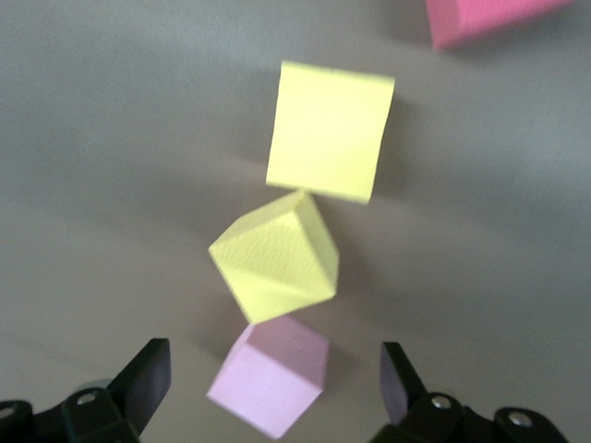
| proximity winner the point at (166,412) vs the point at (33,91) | point at (33,91) |
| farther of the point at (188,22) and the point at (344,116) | point at (188,22) |
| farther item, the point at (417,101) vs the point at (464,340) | point at (464,340) |
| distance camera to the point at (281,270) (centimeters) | 21.8 |
